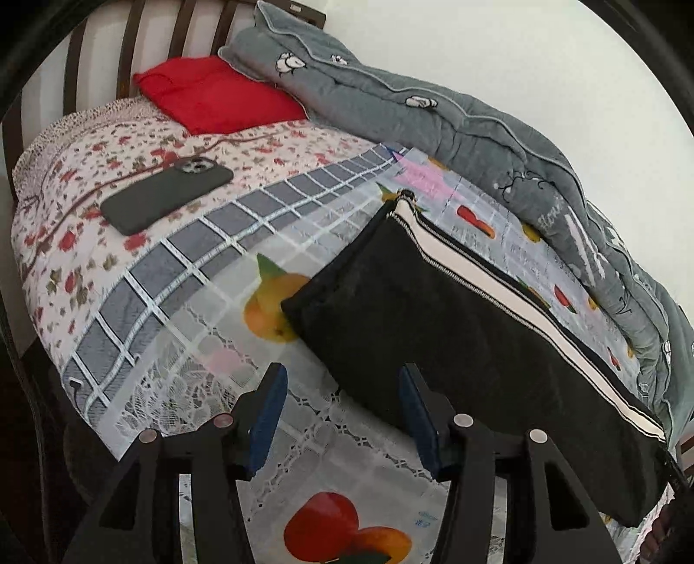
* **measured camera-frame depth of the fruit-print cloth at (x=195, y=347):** 141mm
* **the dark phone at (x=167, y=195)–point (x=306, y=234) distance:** 146mm
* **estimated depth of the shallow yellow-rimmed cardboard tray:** not visible
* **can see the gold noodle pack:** no
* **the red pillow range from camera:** 338mm
